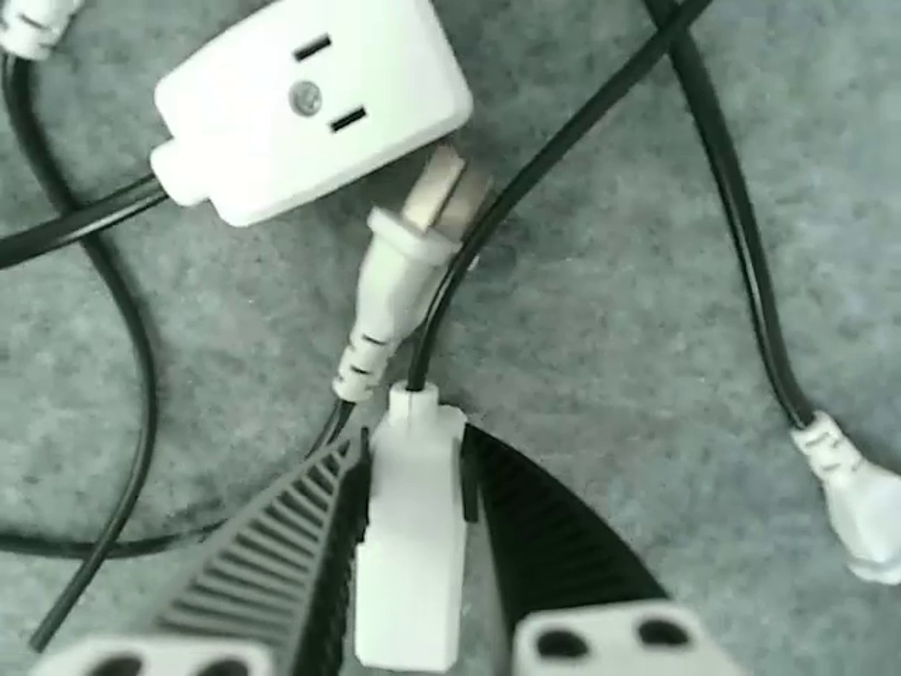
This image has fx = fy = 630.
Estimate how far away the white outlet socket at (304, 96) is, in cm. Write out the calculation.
Actual span ≈ 5.8 cm
Edges: (155, 171), (441, 28)
Span in pixels = √((441 - 155)² + (171 - 28)²) = 320 px
Distance from the camera = focal length · actual span / span in pixels = 630 · 5.8 / 320 = 11.4 cm
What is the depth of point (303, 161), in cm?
11.0
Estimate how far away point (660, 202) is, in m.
0.136
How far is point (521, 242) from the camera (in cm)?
13.7
